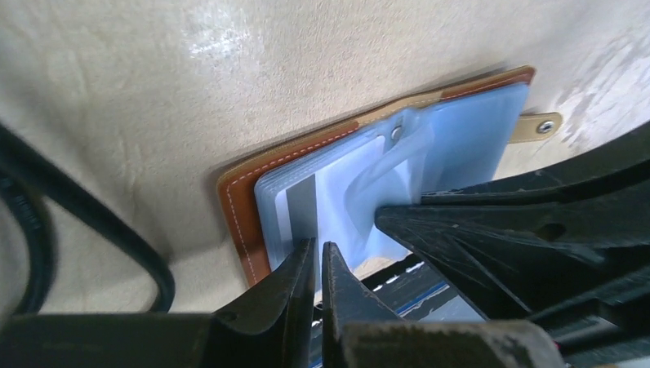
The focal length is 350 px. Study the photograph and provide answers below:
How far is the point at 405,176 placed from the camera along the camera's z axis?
166mm

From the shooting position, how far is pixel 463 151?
0.179 meters

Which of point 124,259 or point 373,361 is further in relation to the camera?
point 124,259

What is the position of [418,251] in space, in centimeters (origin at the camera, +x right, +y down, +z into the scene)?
(4.6, 3.4, 17.2)

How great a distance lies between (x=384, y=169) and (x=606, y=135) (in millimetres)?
328

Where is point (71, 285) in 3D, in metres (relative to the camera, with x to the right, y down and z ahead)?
(-0.083, 0.033, 0.116)

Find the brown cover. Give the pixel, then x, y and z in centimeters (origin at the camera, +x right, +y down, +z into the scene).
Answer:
[247,211], at (-2.9, 1.0, 13.1)

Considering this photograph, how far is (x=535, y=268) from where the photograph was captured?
14.0cm

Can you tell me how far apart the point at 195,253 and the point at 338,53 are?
91 millimetres

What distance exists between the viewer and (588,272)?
0.123 metres

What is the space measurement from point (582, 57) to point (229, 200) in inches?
9.11

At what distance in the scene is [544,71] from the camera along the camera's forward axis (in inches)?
7.79

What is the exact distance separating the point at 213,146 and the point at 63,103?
0.039m

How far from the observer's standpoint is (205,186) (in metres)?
0.121

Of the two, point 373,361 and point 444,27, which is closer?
point 373,361

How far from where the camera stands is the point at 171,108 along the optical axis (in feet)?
0.323

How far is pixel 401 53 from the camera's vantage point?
131mm

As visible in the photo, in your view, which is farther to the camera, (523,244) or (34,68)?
(523,244)

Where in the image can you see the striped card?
(300, 207)
